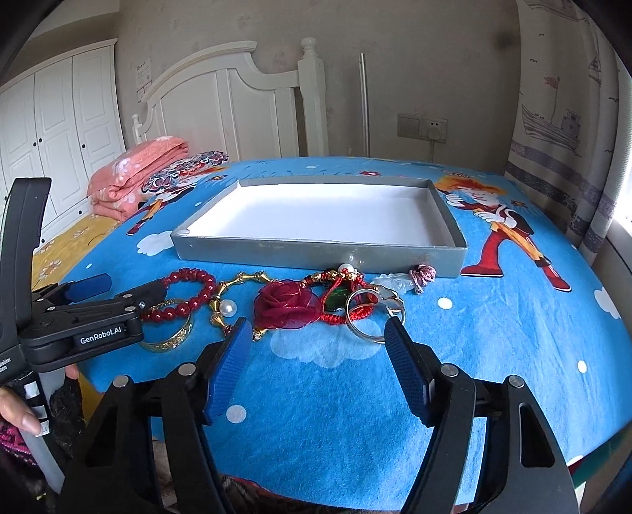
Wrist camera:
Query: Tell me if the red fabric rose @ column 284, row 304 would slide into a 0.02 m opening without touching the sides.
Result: no
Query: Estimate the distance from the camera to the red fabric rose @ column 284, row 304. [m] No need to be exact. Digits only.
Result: 0.15
